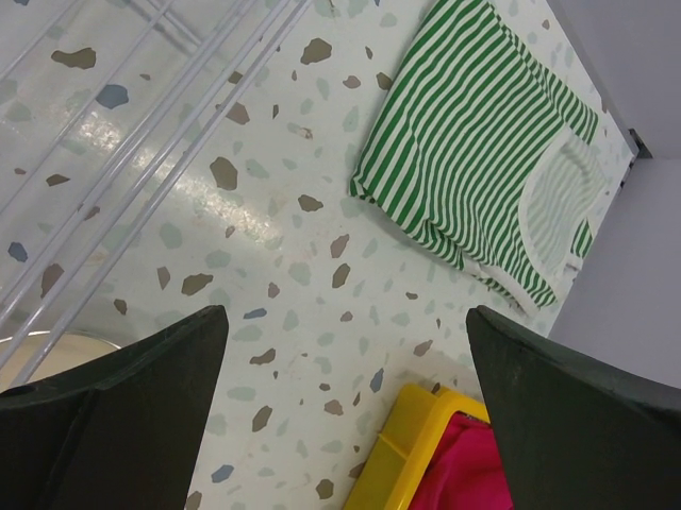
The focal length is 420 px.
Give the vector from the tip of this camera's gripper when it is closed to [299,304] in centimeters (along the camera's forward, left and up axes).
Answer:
(15.5, 3.4, -1.3)

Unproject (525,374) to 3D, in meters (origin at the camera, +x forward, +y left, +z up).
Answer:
(0.100, -0.042, -0.027)

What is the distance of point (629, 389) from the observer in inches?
2.87

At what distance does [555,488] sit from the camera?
85 mm

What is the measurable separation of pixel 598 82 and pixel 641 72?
0.129ft

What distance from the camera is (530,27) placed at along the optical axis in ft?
1.237

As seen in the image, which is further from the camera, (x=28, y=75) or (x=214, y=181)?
(x=214, y=181)

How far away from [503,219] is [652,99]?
256 mm

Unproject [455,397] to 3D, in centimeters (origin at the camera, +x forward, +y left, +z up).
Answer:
(32.5, -8.3, -10.6)

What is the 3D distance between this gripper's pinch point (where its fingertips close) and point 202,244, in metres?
0.145

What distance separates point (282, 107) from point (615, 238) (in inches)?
18.84

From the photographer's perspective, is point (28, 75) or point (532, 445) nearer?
point (532, 445)

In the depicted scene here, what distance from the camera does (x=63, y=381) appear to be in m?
0.079

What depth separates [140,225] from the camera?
23.7cm

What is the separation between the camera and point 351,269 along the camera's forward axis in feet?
1.059

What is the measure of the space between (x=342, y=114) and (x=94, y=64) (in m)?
0.150

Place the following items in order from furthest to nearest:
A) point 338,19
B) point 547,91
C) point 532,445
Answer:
1. point 547,91
2. point 338,19
3. point 532,445

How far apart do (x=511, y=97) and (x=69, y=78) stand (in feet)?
1.057

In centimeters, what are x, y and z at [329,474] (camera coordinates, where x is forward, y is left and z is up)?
(34.9, 1.6, -17.9)

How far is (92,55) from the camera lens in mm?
213

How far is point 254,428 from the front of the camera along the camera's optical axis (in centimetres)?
30.4

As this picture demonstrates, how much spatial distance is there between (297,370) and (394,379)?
0.098 metres

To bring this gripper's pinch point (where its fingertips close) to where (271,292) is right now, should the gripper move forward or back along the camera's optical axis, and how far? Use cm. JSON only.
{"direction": "forward", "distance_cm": 14.1}

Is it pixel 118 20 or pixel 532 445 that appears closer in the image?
pixel 532 445

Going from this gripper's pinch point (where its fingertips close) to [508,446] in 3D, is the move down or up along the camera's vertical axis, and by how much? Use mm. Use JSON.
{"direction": "down", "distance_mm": 32}

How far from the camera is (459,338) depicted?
0.403 m

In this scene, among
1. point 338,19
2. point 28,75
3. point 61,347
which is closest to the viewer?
point 28,75
